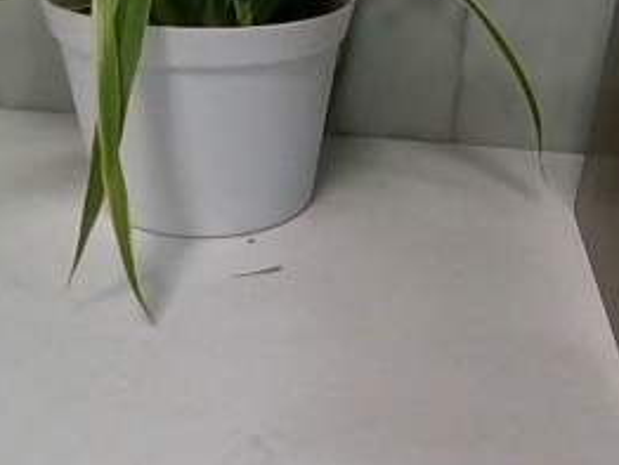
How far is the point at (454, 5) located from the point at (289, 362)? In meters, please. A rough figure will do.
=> 0.31
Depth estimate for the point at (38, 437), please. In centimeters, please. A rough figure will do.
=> 41
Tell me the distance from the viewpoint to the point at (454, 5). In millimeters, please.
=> 659
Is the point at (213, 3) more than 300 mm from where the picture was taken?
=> Yes
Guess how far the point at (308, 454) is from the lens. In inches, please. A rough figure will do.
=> 16
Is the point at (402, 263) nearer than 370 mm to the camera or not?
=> No
